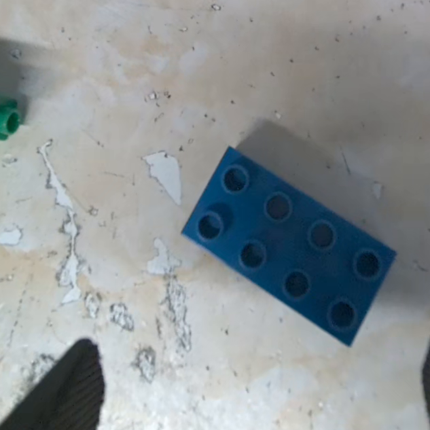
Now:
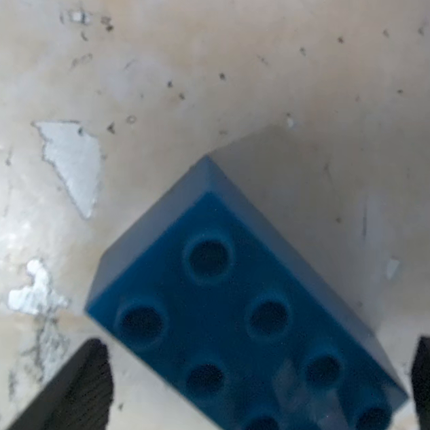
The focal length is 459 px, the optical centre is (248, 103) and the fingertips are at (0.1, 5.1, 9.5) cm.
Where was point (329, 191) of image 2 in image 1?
[316, 150]
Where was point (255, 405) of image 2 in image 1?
[287, 267]
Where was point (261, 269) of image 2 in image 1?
[268, 182]
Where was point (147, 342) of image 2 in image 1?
[214, 237]
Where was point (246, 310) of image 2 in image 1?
[263, 206]
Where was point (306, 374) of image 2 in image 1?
[311, 240]
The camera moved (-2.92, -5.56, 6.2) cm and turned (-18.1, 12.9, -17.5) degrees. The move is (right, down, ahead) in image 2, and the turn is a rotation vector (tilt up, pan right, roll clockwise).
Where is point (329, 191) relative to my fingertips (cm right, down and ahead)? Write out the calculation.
In image 1: (316, 150)
Lens distortion: small
With the camera's turn undone = (316, 150) rotated by (18.1, -12.9, 17.5) degrees = (218, 8)
Disparity in y = 8 - 191 = -183 px
Pixels from centre = 8 - 103 = -95 px
Depth = (focal length * move down - pixels from centre * move ahead) / disparity = (459 * (-5.56) - (-95) * 6.2) / (-183) = (-2552.04 - (-589)) / (-183) = -1963.04 / (-183) = 10.7 cm
Right of the camera ≈ 1.9 cm
Down from the camera ≈ 1.9 cm
From the fingertips = (right, down, depth) - fingertips = (1.9, 1.9, 10.7) - (0.1, 5.1, 9.5) = (1.8, -3.2, 1.2) cm
Would closing now pinch that exact spot? no
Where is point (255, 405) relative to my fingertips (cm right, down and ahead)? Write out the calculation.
In image 1: (287, 267)
Lens distortion: small
With the camera's turn undone = (287, 267) rotated by (18.1, -12.9, 17.5) degrees = (157, 107)
Disparity in y = 107 - 405 = -298 px
Pixels from centre = 107 - 103 = 4 px
Depth = (focal length * move down - pixels from centre * move ahead) / disparity = (459 * (-5.56) - 4 * 6.2) / (-298) = (-2552.04 - 24.8) / (-298) = -2576.84 / (-298) = 8.6 cm
Right of the camera ≈ 0.1 cm
Down from the camera ≈ 5.3 cm
From the fingertips = (right, down, depth) - fingertips = (0.1, 5.3, 8.6) - (0.1, 5.1, 9.5) = (0.0, 0.2, -0.9) cm
Would closing now pinch that exact spot? yes
